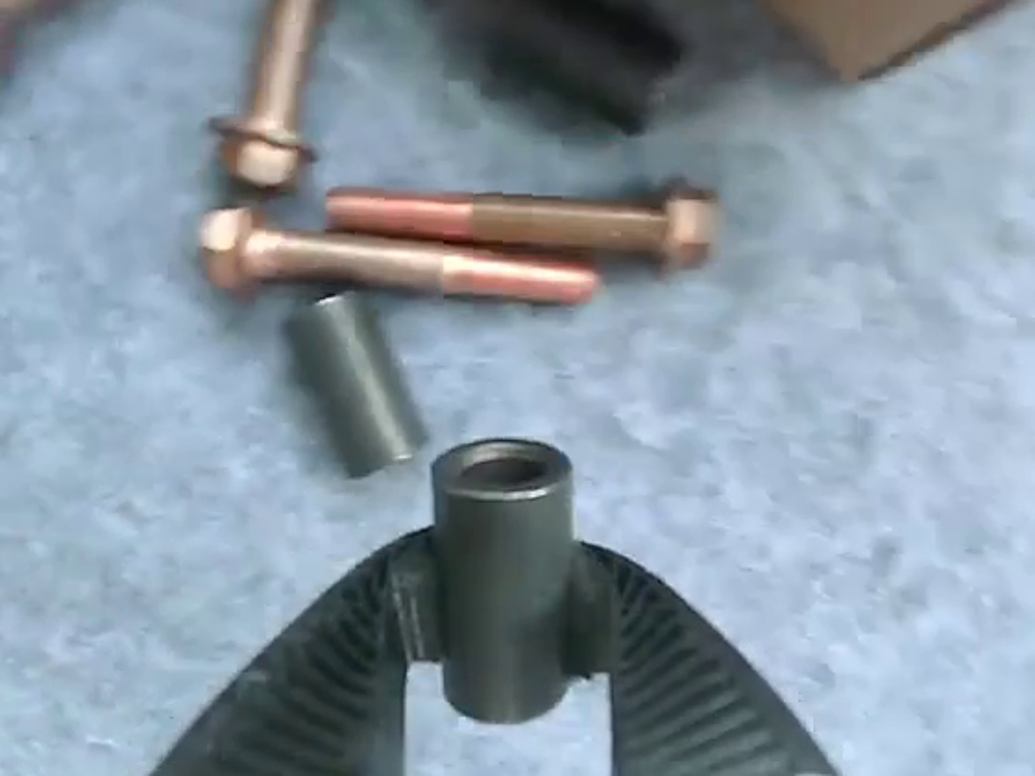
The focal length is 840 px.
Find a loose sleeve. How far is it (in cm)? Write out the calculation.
Location: (355, 381)
Opposite edges: (316, 299), (392, 463)
Span in pixels = sqrt((392 - 316)^2 + (463 - 299)^2) = 181 px
Physical span ≈ 3.6 cm
Distance = focal length * physical span / span in pixels = 840 * 3.6 / 181 = 16.7 cm
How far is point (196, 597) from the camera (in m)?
0.185
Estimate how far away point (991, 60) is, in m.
0.182
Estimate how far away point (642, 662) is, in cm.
9.9
